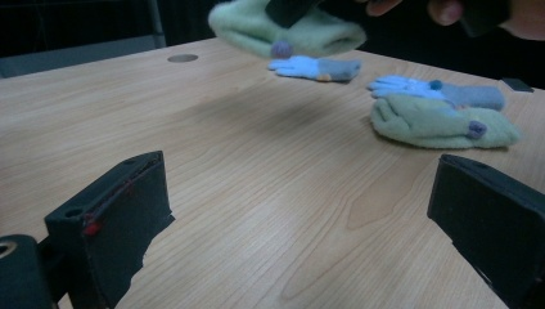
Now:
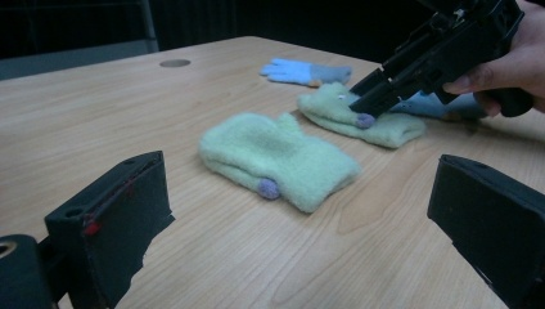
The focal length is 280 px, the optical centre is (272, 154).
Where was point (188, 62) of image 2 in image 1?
[196, 57]
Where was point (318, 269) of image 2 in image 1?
[327, 265]
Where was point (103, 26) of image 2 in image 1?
[111, 22]
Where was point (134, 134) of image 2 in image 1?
[143, 129]
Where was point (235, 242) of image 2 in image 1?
[244, 237]
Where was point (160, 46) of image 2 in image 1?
[167, 41]
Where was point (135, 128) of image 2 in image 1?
[144, 123]
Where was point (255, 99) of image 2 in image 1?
[263, 94]
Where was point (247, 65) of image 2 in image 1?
[254, 59]
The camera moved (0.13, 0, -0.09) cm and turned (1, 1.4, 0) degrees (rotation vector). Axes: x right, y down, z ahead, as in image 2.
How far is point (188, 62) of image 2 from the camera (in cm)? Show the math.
Same point in image 1: (196, 57)
Lens distortion: small
Corrected for the turn = (196, 57) rotated by (-1, -1.4, 0) degrees = (189, 62)
Shift in x = 189 - 188 = 1 px, too small to triangulate
Estimated depth ≈ 46.7 cm
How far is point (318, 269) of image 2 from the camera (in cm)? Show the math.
Same point in image 1: (327, 265)
Lens distortion: small
Corrected for the turn = (327, 265) rotated by (-1, -1.4, 0) degrees = (320, 270)
Shift in x = 320 - 318 = 2 px, too small to triangulate
Estimated depth ≈ 14.7 cm
